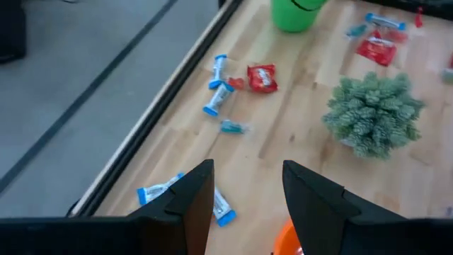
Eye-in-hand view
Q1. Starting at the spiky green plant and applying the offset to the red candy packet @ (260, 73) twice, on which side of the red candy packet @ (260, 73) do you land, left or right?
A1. left

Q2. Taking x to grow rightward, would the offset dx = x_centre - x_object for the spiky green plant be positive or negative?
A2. negative

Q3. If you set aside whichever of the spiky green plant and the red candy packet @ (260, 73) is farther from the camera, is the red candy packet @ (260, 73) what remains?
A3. no

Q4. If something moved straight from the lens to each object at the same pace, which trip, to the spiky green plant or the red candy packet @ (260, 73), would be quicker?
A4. the spiky green plant

